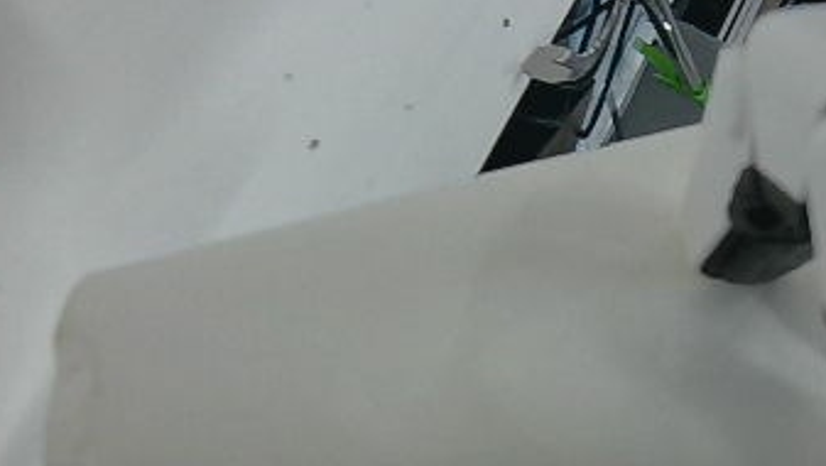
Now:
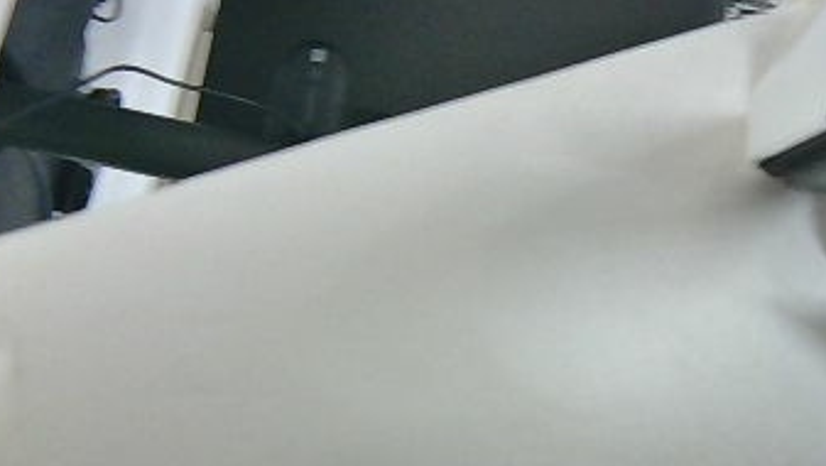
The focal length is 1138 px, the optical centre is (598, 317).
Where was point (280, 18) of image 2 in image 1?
hidden
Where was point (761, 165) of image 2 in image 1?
moved
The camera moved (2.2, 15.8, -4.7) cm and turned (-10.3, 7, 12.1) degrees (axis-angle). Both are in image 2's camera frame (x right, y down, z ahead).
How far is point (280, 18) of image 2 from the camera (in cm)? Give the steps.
Match in image 1: hidden, so can't triangulate
Estimated depth ~ 71.6 cm
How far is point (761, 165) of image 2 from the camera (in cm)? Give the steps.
Match in image 1: it moved, so can't triangulate
Estimated depth ~ 11.9 cm
